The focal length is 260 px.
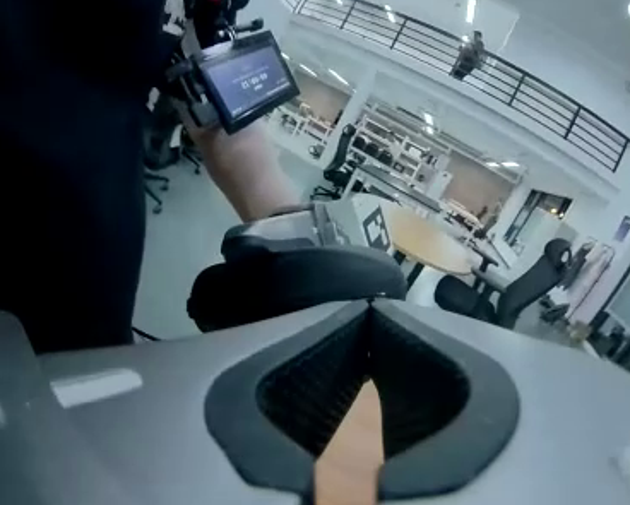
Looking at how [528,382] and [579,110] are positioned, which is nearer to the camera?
[528,382]

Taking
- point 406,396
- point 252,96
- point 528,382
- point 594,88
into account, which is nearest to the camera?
point 528,382

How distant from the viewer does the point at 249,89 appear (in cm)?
24.8

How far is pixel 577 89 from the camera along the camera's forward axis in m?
2.288

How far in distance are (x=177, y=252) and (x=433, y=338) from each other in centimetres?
209.5

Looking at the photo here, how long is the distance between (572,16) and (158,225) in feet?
20.326

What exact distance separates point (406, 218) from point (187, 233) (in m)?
1.780

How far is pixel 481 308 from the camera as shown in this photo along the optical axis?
4.899 feet

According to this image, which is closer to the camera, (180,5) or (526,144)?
(180,5)

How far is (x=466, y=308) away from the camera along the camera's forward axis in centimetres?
156.6

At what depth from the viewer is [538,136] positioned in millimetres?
2836

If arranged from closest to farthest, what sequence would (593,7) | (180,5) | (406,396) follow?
(406,396) → (180,5) → (593,7)

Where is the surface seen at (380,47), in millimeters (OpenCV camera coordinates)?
(1026, -3529, 3437)

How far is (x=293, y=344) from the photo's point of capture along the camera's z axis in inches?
3.22

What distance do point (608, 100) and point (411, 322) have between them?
569.5 cm

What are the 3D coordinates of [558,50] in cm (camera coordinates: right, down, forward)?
(403.7, -315.5, 217.8)

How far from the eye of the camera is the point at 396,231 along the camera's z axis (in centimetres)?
158.2

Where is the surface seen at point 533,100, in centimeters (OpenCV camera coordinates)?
(348.8, -227.7, 269.4)

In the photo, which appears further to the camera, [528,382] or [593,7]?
[593,7]

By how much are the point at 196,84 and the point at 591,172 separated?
523.4 cm

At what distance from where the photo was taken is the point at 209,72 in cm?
21.8

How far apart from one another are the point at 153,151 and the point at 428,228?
2.202 metres

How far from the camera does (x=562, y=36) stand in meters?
2.040
